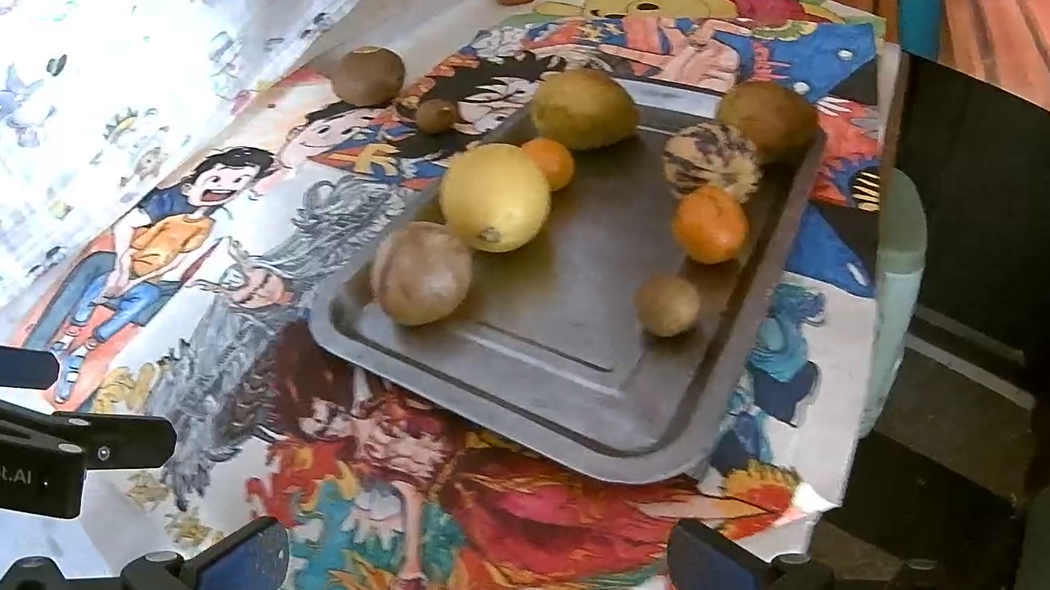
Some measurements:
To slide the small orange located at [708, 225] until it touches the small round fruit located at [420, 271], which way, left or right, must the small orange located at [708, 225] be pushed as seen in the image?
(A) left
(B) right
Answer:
(A) left
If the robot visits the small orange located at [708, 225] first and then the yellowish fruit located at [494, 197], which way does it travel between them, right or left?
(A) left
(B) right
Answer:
(A) left
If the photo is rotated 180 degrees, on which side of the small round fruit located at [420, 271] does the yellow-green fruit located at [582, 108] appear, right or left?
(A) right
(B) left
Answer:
(B) left
